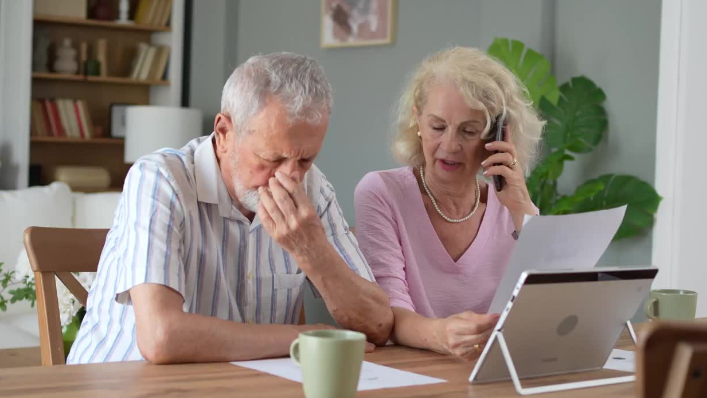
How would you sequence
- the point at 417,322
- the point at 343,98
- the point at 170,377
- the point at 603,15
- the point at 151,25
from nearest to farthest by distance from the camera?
the point at 170,377 < the point at 417,322 < the point at 603,15 < the point at 343,98 < the point at 151,25

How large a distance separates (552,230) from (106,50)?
5.37 m

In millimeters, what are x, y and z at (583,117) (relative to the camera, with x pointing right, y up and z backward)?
(978, 346, -3733)

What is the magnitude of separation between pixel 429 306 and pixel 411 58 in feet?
9.56

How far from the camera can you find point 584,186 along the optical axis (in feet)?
11.9

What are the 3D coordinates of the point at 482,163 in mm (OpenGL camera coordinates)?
(317, 87, -2158)

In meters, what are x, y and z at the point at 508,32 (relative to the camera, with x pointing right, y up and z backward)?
(0.73, 0.78, -4.12)

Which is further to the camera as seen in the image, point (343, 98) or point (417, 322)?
point (343, 98)

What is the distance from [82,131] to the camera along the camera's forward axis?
6.02m

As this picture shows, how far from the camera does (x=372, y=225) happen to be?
2054mm

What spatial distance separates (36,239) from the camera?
1775mm

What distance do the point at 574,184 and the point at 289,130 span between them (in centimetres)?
255

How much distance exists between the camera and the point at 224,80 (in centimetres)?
611

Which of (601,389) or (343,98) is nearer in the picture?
(601,389)

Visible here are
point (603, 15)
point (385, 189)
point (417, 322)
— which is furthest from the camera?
point (603, 15)

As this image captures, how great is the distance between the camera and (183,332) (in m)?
1.40

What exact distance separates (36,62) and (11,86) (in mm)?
293

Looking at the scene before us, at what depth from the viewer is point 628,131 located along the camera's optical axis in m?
3.69

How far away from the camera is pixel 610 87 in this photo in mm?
3758

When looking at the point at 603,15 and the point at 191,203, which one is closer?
the point at 191,203

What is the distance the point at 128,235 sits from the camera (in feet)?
5.13

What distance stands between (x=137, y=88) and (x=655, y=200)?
163 inches

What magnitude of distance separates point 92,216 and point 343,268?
8.59 feet
